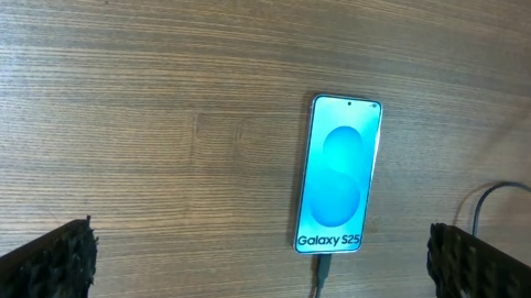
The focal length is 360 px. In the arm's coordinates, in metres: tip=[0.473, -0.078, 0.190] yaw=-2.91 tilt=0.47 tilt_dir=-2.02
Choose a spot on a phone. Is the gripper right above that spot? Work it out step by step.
Phone: at (345, 121)
Where the gripper would land: (191, 132)
Offset right in the picture ≈ 0.135 m
Offset up in the picture ≈ 0.006 m
Picture right, in the arm's axes = (cos(yaw), sin(yaw)) = (cos(-2.91), sin(-2.91)) = (-0.973, -0.230)
Picture up, in the arm's axes = (-sin(yaw), cos(yaw)) = (0.230, -0.973)
Move = offset right * picture right + offset up * picture up = 0.135 * (-0.973, -0.230) + 0.006 * (0.230, -0.973) = (-0.130, -0.037) m
Target = tip + move = (0.473, -0.078) + (-0.130, -0.037) = (0.343, -0.115) m
Length of the move = sqrt((-0.130)^2 + (-0.037)^2) = 0.135 m
Lined up (within 0.02 m)? 0.135 >= 0.02, so no
